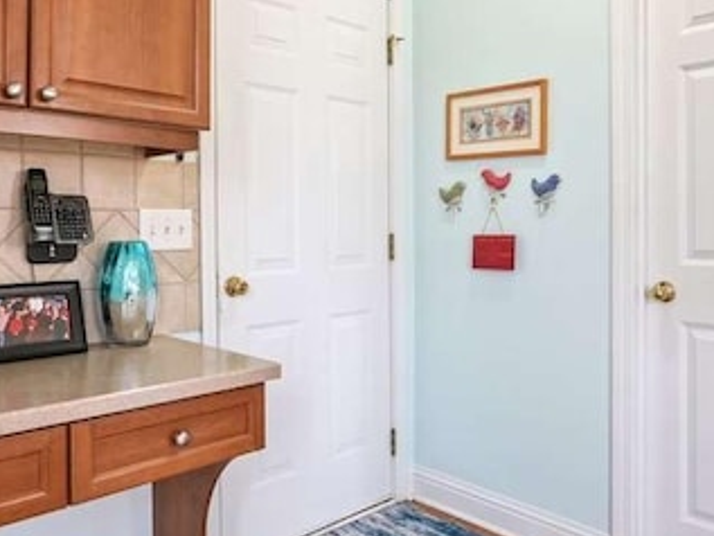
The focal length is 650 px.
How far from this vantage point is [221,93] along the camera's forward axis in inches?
80.1

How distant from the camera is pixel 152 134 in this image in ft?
5.31

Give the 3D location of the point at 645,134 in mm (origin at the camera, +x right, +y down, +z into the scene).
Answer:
(901, -425, 2049)

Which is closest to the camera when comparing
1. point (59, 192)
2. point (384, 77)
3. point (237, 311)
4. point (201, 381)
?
point (201, 381)

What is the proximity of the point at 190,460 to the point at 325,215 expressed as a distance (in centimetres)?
113

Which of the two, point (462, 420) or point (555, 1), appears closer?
point (555, 1)

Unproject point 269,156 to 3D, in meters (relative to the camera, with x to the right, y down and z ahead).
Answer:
(-0.30, -0.38, 2.17)

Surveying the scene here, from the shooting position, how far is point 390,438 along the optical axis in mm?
2675

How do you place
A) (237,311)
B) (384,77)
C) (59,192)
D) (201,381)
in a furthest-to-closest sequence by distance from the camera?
(384,77)
(237,311)
(59,192)
(201,381)

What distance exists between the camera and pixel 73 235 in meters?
1.68

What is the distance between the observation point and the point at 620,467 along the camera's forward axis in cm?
212

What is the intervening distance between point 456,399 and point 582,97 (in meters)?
1.21

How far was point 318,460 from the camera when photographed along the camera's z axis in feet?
7.89

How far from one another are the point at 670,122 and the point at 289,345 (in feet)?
4.67

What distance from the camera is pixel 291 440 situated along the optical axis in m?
2.32

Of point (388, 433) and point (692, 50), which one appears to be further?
point (388, 433)

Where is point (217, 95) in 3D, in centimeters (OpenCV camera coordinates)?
(-44, -55, 203)

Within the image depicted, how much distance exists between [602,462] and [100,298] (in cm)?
163

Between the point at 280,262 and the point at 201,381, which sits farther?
the point at 280,262

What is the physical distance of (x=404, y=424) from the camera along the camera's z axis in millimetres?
2705

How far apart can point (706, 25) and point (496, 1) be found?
28.1 inches

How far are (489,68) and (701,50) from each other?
696 mm

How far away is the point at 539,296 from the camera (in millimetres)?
2293
